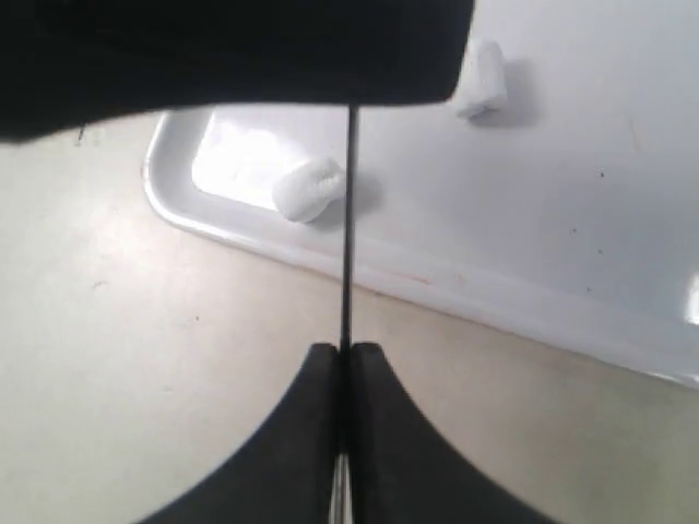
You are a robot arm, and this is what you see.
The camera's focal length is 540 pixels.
Q1. How far from the camera would you say the spot at (421, 332) is? [centimetres] Roughly is fine. Digits only.
A1. 20

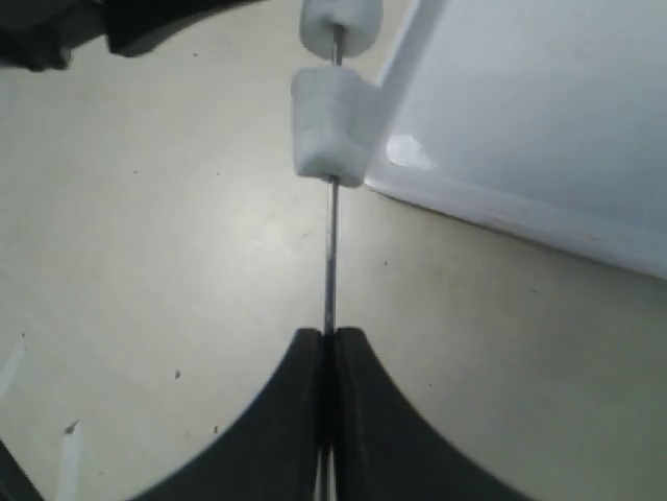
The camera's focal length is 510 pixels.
Q2. How far from the camera would you say the spot at (192, 43) is? [centimetres] Roughly is fine. Digits only.
A2. 43

